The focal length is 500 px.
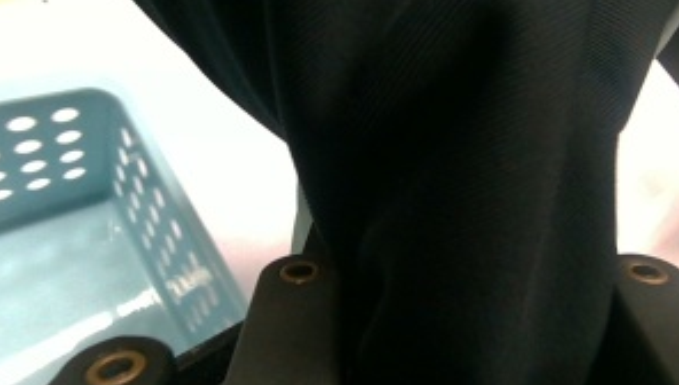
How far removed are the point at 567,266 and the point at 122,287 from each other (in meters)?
0.237

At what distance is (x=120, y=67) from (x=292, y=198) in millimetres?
128

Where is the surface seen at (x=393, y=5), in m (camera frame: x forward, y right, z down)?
(0.057, 0.006, -0.022)

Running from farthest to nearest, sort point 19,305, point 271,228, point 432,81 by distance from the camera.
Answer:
1. point 271,228
2. point 19,305
3. point 432,81

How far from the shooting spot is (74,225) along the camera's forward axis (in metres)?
0.258

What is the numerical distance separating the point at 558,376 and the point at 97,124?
216mm

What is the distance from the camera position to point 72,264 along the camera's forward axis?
0.822 ft

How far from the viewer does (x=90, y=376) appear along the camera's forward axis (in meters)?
0.064

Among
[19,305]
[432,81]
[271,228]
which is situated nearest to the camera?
[432,81]

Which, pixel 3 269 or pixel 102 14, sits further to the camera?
pixel 102 14

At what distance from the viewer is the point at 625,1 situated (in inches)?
2.25

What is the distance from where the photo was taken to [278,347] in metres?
0.065

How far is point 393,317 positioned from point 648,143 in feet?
1.731

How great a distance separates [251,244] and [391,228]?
0.231 meters

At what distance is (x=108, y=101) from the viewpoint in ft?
0.702

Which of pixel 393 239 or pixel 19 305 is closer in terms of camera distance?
pixel 393 239

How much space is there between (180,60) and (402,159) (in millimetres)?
293

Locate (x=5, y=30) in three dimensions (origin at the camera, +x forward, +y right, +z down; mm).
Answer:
(293, -185, -90)

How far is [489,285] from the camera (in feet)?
0.187

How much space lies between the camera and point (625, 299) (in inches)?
2.65

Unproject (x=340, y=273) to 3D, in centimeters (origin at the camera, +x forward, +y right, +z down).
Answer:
(8.0, 0.0, 1.3)

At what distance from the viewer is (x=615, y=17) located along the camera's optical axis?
57 mm

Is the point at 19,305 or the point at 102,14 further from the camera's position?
the point at 102,14
